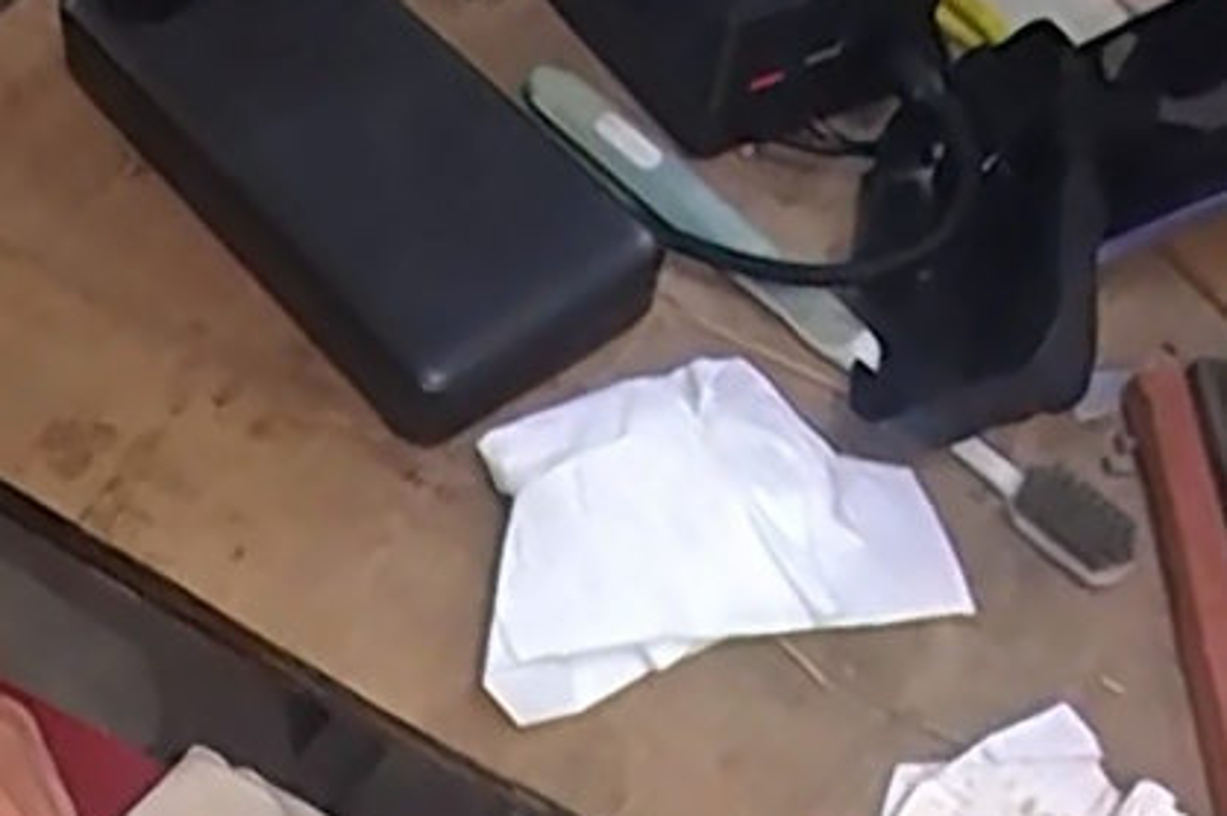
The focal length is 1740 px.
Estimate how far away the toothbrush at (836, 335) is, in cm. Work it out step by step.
Edge pixels: (525, 83), (1128, 568)
True span across the view ≈ 18.0 cm
Span in the image = √((1128 - 525)² + (568 - 83)²) = 774 px
Depth = focal length · true span / span in the image = 1740 · 18.0 / 774 = 40.5 cm
